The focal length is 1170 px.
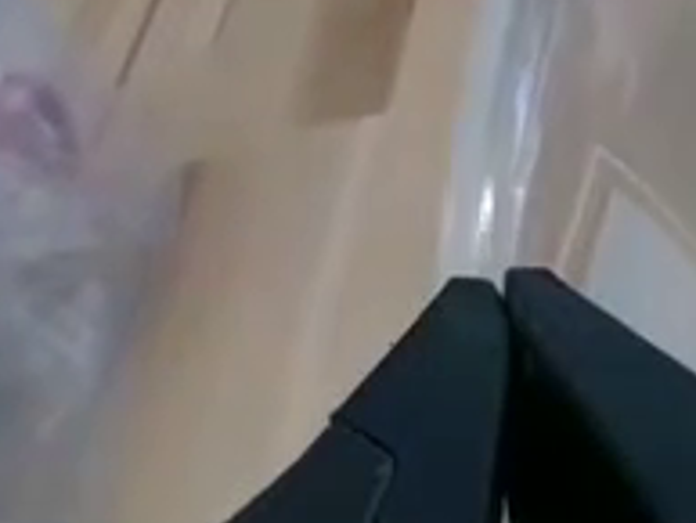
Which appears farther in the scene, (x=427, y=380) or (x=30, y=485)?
(x=30, y=485)

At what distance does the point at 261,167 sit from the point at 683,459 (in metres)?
0.315

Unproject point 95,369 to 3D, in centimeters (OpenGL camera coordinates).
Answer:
(-7.5, -3.1, -35.3)

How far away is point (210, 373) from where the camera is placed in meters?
0.339

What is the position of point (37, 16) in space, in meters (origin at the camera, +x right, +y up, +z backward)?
(-0.096, 0.076, -0.356)

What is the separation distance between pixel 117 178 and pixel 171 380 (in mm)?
71

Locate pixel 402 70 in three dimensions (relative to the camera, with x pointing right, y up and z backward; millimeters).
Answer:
(17, 62, -372)

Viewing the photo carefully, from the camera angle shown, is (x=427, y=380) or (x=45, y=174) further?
(x=45, y=174)

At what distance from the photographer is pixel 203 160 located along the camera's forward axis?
1.304ft

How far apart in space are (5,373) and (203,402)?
0.179 ft

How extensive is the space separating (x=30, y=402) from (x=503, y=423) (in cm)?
27.3

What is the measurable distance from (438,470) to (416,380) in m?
0.014

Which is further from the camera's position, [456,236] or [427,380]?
[456,236]

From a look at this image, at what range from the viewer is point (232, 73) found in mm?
418

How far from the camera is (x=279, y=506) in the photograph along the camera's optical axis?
66mm

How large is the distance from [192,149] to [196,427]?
0.114m

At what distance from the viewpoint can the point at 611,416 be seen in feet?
0.251

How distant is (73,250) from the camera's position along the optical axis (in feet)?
1.171

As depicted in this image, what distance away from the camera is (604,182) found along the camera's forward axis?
30.4 cm

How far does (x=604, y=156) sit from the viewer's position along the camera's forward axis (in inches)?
12.16

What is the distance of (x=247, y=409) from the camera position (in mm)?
324
